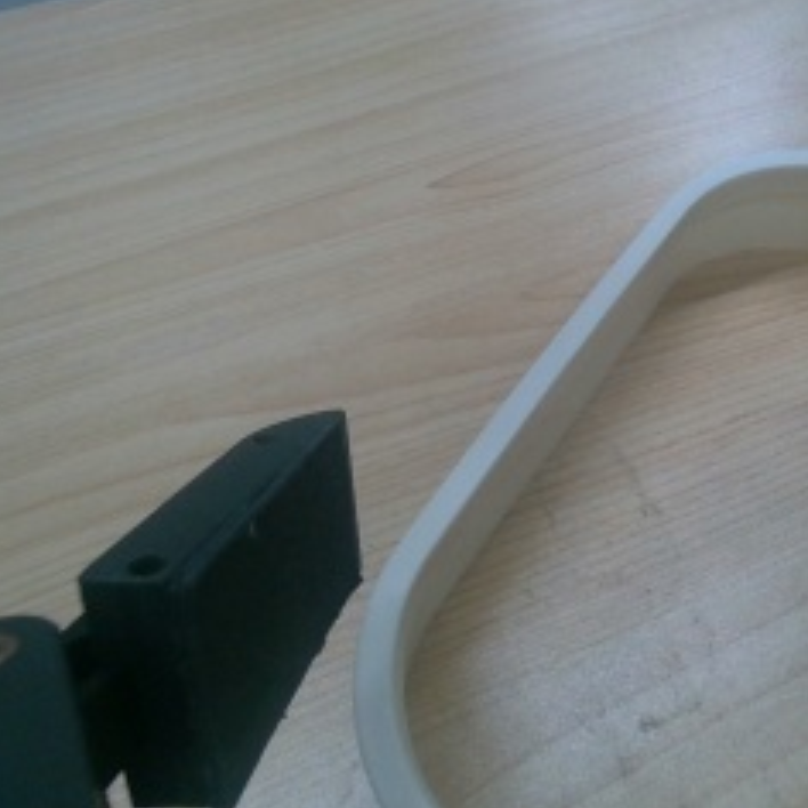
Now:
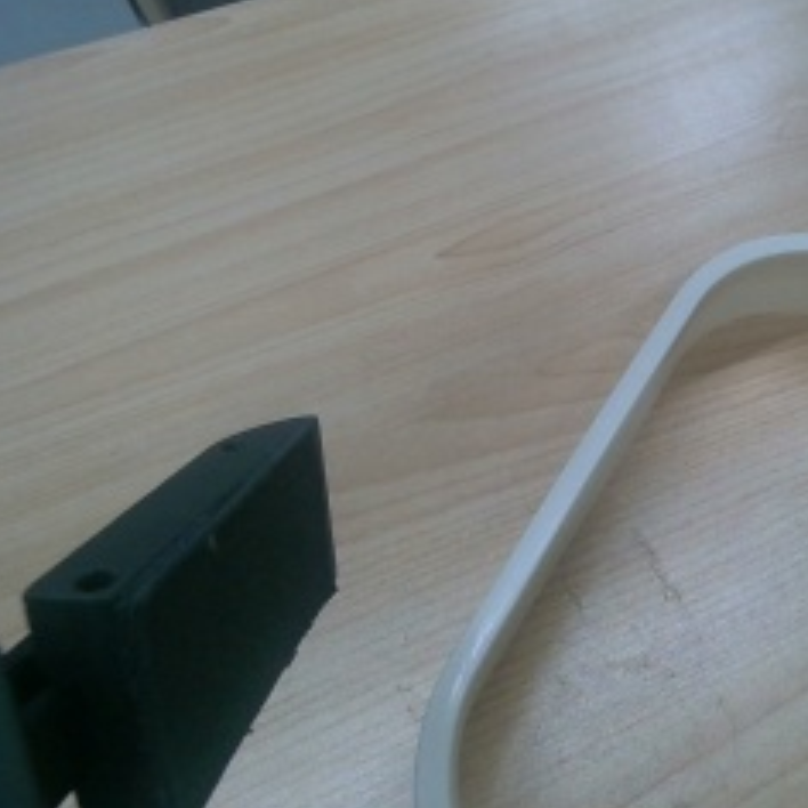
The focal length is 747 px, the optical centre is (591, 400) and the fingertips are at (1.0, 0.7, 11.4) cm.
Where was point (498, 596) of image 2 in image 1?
[444, 503]
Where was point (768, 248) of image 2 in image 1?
[757, 163]
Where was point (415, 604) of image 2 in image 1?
[380, 515]
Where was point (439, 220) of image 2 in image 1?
[433, 154]
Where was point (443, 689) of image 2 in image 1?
[383, 595]
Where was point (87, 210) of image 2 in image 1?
[80, 139]
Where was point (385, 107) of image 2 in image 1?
[386, 51]
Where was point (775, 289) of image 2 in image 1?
[770, 218]
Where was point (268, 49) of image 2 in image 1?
out of view
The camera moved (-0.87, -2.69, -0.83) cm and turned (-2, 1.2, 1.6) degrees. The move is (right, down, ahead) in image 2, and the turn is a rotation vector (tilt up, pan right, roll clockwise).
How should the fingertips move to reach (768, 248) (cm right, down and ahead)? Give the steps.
In image 1: (757, 163)
Lens distortion: small
Without the rotation = (757, 163) rotated by (2, -1.2, -1.6) degrees = (735, 131)
Disparity in y = 131 - 248 = -117 px
Pixels from centre = 131 - 400 = -269 px
Depth = (focal length * move down - pixels from centre * move ahead) / disparity = (747 * (-2.69) - (-269) * (-0.83)) / (-117) = (-2009.43 - 223.27) / (-117) = -2232.7 / (-117) = 19.1 cm
Right of the camera = (x - centre x) * depth / focal length = (768 - 591) * 19.1 / 747 = 4.5 cm
Down from the camera = (y - centre y) * depth / focal length = (248 - 400) * 19.1 / 747 = -3.9 cm
Offset = (right, down, depth) - fingertips = (4.5, -3.9, 19.1) - (1.0, 0.7, 11.4) = (3.5, -4.6, 7.7) cm
Would the fingertips close on that exact spot? no
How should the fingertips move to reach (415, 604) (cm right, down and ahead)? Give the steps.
In image 1: (380, 515)
Lens distortion: small
Without the rotation = (380, 515) rotated by (2, -1.2, -1.6) degrees = (367, 495)
Disparity in y = 495 - 604 = -109 px
Pixels from centre = 495 - 400 = 95 px
Depth = (focal length * move down - pixels from centre * move ahead) / disparity = (747 * (-2.69) - 95 * (-0.83)) / (-109) = (-2009.43 - (-78.85)) / (-109) = -1930.58 / (-109) = 17.7 cm
Right of the camera = (x - centre x) * depth / focal length = (415 - 591) * 17.7 / 747 = -4.2 cm
Down from the camera = (y - centre y) * depth / focal length = (604 - 400) * 17.7 / 747 = 4.8 cm
Offset = (right, down, depth) - fingertips = (-4.2, 4.8, 17.7) - (1.0, 0.7, 11.4) = (-5.2, 4.1, 6.3) cm
Would the fingertips close on that exact spot? no
